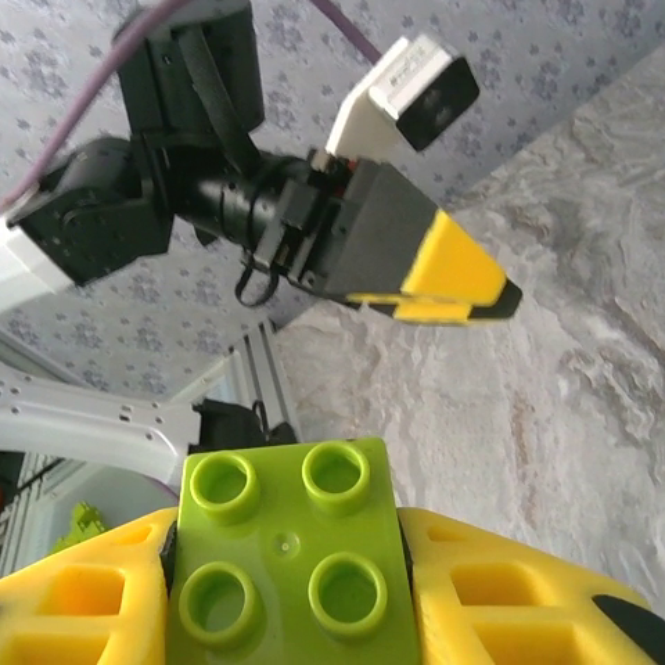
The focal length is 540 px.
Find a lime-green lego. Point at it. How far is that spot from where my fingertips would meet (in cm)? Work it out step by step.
Where the fingertips would meet: pixel (293, 537), depth ≈ 9.3 cm
Lime-green lego: pixel (290, 561), depth ≈ 7.1 cm
Ahead = object depth − fingertip depth = 7.1 − 9.3 = -2.2 cm
Right of the fingertips ≈ -0.1 cm
Down from the fingertips ≈ -0.5 cm
Straight-line distance = √(ahead² + right² + down²) = √((-2.2)² + (-0.1)² + (-0.5)²) = 2.3 cm
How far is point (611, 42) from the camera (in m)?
0.678
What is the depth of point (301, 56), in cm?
61.4
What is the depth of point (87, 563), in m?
0.072
